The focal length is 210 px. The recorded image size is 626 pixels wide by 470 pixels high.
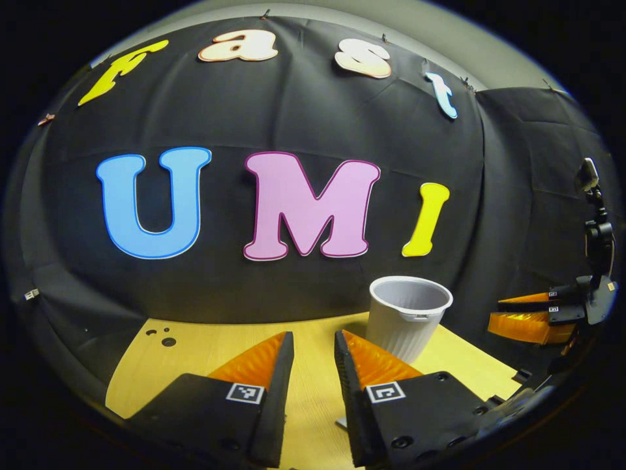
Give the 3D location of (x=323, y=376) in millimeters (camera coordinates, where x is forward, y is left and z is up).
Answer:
(430, -31, -419)

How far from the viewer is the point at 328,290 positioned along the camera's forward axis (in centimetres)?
59.6

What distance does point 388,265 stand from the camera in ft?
2.056

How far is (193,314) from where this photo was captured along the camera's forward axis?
1.645ft

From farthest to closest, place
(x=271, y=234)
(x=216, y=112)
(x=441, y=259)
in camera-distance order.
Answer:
1. (x=441, y=259)
2. (x=271, y=234)
3. (x=216, y=112)

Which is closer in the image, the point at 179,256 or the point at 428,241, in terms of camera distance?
the point at 179,256

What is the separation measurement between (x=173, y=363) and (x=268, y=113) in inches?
30.17

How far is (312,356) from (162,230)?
554 millimetres

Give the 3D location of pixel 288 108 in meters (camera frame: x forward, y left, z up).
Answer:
(0.380, 0.052, 0.319)

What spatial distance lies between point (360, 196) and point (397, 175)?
14.8 centimetres

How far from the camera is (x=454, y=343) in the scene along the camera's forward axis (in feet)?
1.674

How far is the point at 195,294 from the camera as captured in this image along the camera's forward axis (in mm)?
482

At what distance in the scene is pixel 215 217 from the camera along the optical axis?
43.8cm

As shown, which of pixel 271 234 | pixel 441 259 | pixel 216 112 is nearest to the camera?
pixel 216 112

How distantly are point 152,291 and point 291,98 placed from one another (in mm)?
667

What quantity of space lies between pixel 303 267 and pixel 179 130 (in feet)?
1.618

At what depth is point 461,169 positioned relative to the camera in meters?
0.598

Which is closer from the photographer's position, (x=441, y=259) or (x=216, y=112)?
(x=216, y=112)

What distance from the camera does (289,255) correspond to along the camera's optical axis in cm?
53.2

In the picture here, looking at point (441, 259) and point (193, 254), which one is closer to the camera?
point (193, 254)

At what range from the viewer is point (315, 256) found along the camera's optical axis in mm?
554

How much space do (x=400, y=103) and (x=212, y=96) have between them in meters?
0.510

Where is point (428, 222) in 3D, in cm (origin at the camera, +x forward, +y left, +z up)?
(62.5, -38.7, 5.1)
